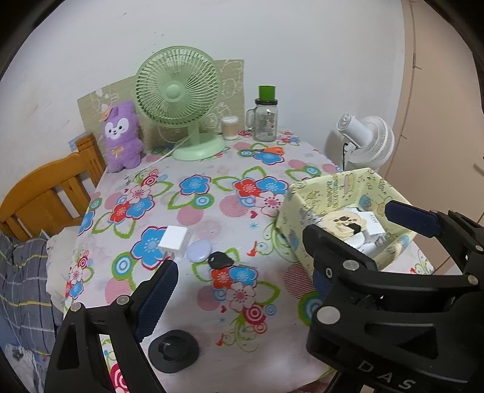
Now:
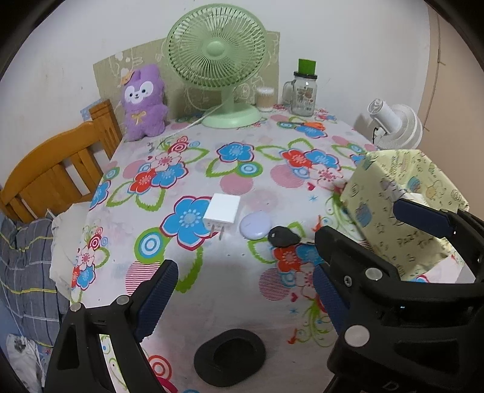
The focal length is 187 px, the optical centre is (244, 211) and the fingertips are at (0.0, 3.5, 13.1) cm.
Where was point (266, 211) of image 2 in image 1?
[209, 239]
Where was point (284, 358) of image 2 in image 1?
[213, 356]
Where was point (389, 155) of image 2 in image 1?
[321, 182]
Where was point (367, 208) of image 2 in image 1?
[295, 234]
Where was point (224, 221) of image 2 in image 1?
[172, 248]
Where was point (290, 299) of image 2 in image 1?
[220, 310]
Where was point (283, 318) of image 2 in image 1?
[213, 325]
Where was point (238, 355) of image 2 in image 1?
[177, 350]
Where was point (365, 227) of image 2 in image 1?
[296, 250]
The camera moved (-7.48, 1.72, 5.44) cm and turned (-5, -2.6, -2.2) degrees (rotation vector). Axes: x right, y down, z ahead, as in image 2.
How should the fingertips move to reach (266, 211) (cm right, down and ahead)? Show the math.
In image 1: (209, 239)
Lens distortion: small
With the camera's turn undone = (209, 239) rotated by (5, 2.6, 2.2) degrees = (217, 221)
Parallax in x = 217 - 266 = -49 px
Pixels from centre = 217 - 244 = -27 px
Depth = (focal length * move right - pixels from centre * move ahead) / parallax = (187 * (-7.48) - (-27) * 5.44) / (-49) = (-1398.76 - (-146.88)) / (-49) = -1251.88 / (-49) = 25.5 cm
Right of the camera = (x - centre x) * depth / focal length = (266 - 244) * 25.5 / 187 = 3.0 cm
Down from the camera = (y - centre y) * depth / focal length = (211 - 211) * 25.5 / 187 = 0.0 cm
From the fingertips = (right, down, depth) - fingertips = (3.0, 0.0, 25.5) - (0.0, 3.5, 13.1) = (3.0, -3.5, 12.4) cm
If I closed now, would that point be between the fingertips? no
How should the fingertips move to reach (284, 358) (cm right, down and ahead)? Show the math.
In image 1: (213, 356)
Lens distortion: too large to triangulate
Estimated depth ~ 13.5 cm
Right of the camera ~ 3.9 cm
Down from the camera ~ 14.2 cm
From the fingertips = (right, down, depth) - fingertips = (3.9, 14.2, 13.5) - (0.0, 3.5, 13.1) = (3.9, 10.7, 0.4) cm
If I closed now, would that point be between the fingertips? no
